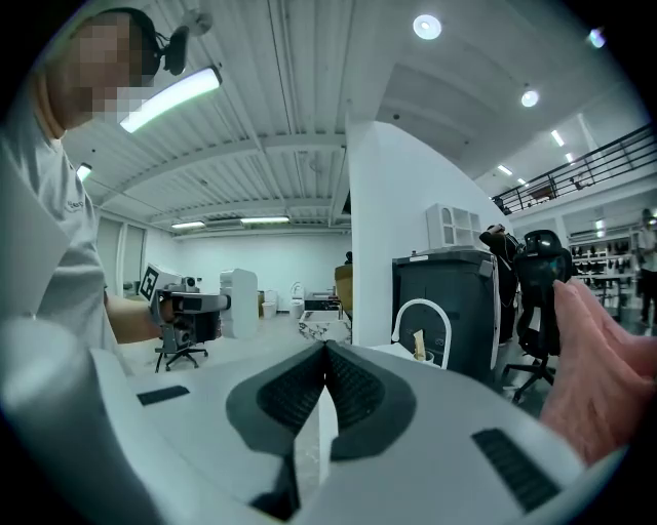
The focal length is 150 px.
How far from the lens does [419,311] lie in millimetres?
834

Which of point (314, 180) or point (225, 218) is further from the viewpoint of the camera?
point (225, 218)

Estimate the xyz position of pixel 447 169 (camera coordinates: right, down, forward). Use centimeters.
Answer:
(221.3, -175.0, 220.2)

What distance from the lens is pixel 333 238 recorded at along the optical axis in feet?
14.598

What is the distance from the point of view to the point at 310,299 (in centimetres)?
215.2

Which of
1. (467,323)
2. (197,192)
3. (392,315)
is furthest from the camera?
(197,192)

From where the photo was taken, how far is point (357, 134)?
113.7cm

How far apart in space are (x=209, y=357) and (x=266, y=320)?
1963 mm

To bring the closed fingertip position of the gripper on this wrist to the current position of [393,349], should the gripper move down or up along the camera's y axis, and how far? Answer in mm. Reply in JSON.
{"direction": "down", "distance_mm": 434}

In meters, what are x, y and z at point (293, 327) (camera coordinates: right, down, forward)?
(-0.779, 1.432, 3.268)

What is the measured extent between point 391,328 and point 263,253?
13.197 feet

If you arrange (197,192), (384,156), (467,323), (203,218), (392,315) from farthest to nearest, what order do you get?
(203,218), (197,192), (384,156), (392,315), (467,323)

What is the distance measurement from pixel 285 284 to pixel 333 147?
3578 mm

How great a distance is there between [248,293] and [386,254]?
979 mm

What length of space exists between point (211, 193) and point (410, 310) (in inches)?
148.53

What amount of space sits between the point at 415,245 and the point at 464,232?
33.81 inches

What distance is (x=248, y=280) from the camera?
269 millimetres

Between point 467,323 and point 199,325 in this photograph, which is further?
point 467,323

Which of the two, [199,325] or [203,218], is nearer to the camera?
[199,325]

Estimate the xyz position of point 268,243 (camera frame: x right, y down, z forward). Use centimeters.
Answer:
(-170.5, -57.4, 425.3)

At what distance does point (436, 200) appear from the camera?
211.8cm

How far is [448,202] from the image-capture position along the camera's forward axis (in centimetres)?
211.6

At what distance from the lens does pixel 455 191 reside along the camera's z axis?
2144 mm

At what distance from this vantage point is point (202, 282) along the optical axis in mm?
3970

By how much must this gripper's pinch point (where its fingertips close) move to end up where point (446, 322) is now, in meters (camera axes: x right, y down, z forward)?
(0.365, 0.126, 0.281)

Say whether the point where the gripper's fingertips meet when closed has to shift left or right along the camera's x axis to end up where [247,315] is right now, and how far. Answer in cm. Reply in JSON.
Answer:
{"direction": "left", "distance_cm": 13.9}

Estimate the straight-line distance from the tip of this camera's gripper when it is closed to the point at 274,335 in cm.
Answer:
312.1
